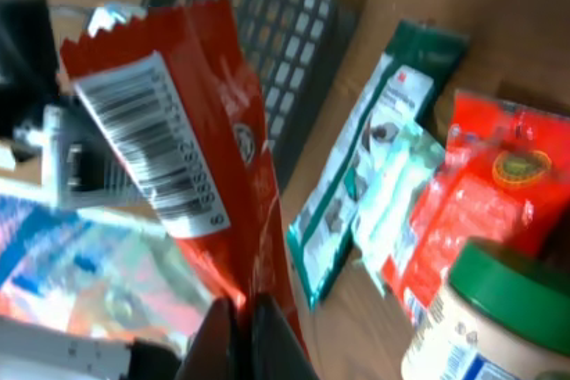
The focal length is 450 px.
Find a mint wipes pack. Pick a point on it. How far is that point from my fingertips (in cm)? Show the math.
Where the fingertips would meet: at (232, 330), depth ≈ 9.5 cm
Mint wipes pack: at (420, 57), depth ≈ 41.6 cm
Ahead = object depth − fingertip depth = 41.6 − 9.5 = 32.1 cm
Right of the fingertips ≈ 17.5 cm
Down from the fingertips ≈ -13.5 cm
Straight-line distance = √(ahead² + right² + down²) = √(32.1² + 17.5² + (-13.5)²) = 39.0 cm
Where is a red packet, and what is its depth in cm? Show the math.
Position in the image: (164, 79)
Edge pixels: (141, 19), (248, 303)
Size in pixels = √((248 − 141)² + (303 − 19)²) = 303 px
Real size ≈ 5.6 cm
Distance from the camera = focal length × real size ÷ size in pixels = 450 × 5.6 ÷ 303 = 8.3 cm
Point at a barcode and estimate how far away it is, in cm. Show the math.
Position in the image: (128, 93)
Edge pixels: (118, 70), (187, 236)
Size in pixels = √((187 − 118)² + (236 − 70)²) = 180 px
Real size ≈ 3.3 cm
Distance from the camera = focal length × real size ÷ size in pixels = 450 × 3.3 ÷ 180 = 8.2 cm
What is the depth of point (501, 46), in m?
0.332
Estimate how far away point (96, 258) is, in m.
1.109
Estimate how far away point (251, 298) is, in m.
0.087
